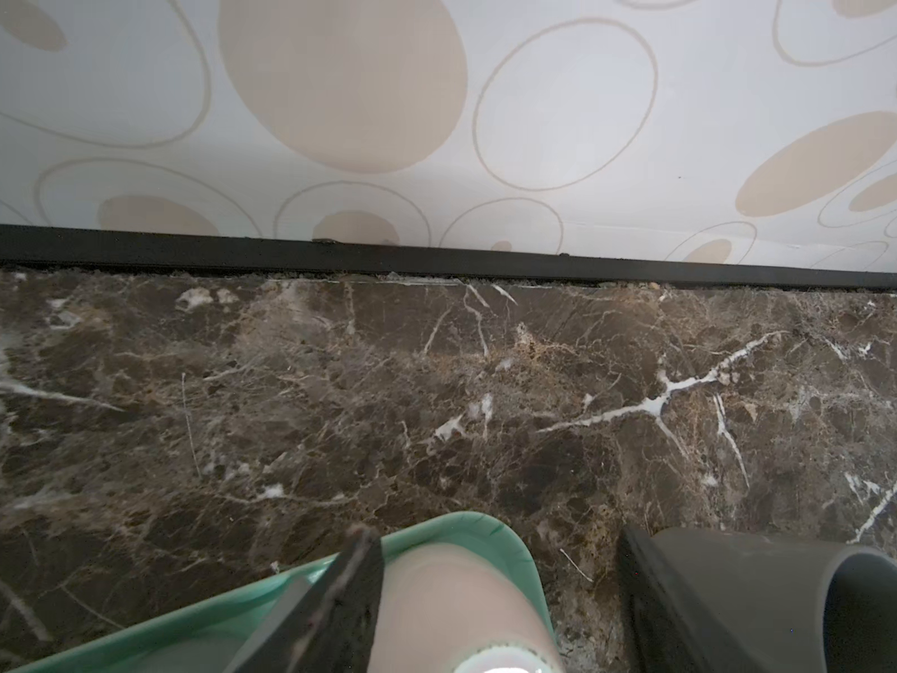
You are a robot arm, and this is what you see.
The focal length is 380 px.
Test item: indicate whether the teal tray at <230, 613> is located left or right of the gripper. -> Left, no doubt.
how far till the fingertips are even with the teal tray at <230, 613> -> That'd be 0.038m.
